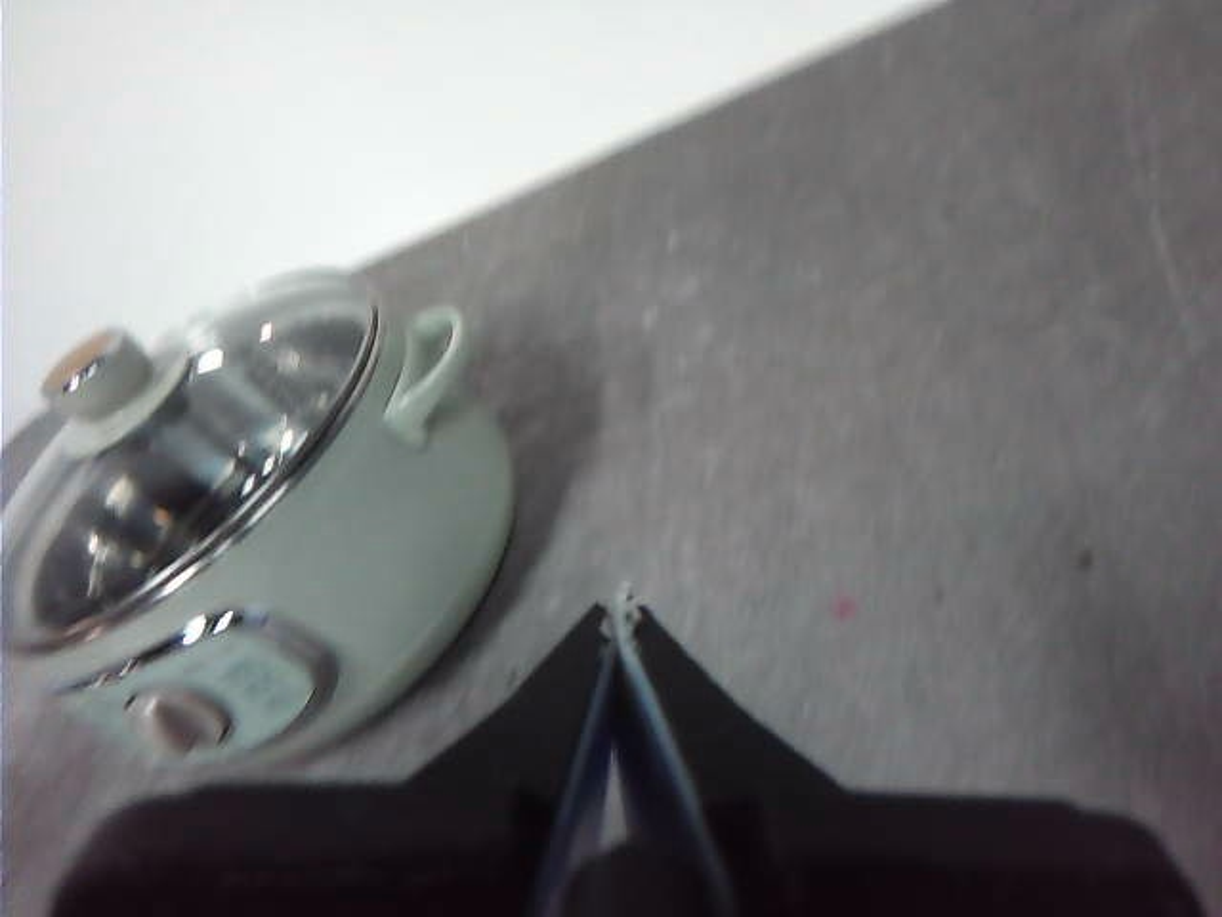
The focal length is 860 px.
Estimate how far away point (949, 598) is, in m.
0.327
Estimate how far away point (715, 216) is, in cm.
59.1
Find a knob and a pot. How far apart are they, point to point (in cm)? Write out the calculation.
Knob: at (180, 721), depth ≈ 35.5 cm
Pot: at (256, 530), depth ≈ 34.2 cm
Gap in the image plane ≈ 8.7 cm
Depth gap = 35.5 − 34.2 = 1.3 cm
Straight-line distance = √(gap in the image plane² + depth gap²) = √(8.7² + 1.3²) = 8.8 cm
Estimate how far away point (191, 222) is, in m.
0.804
